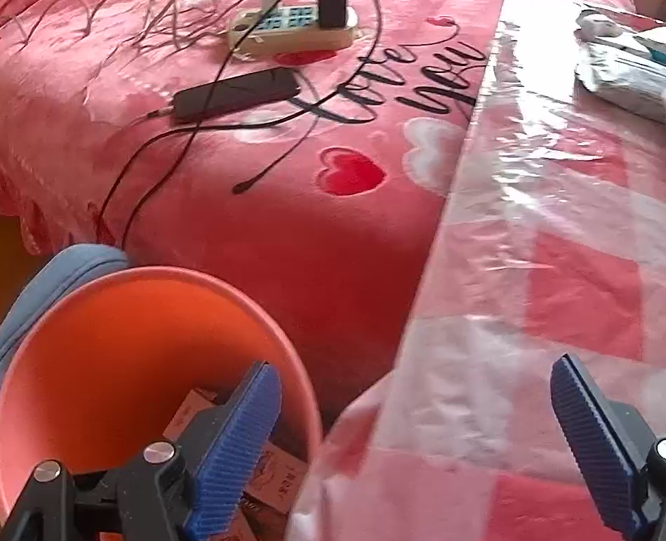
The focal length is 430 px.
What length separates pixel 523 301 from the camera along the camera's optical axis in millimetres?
159

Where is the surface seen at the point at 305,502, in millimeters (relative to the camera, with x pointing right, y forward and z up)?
(-14, 152, -91)

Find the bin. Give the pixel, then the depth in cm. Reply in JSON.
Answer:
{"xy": [92, 355], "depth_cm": 27.0}

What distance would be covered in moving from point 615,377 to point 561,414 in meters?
0.06

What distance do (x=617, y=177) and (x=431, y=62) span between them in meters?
0.32

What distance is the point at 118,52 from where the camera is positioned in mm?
522

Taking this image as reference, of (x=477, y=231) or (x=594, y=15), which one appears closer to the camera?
(x=477, y=231)

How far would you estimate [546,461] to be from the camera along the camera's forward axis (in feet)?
0.40

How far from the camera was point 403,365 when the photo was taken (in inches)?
6.18

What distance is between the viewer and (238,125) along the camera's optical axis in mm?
386

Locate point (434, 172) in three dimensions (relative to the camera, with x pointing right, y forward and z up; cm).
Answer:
(8.0, 32.9, 7.8)

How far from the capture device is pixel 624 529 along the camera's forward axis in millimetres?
55

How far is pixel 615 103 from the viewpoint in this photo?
9.58 inches

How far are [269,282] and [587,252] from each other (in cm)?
22.5

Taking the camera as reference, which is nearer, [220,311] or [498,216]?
[498,216]

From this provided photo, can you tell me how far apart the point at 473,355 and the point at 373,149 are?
23.8cm

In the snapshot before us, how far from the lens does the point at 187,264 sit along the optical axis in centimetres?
35.9

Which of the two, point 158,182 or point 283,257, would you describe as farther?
point 158,182
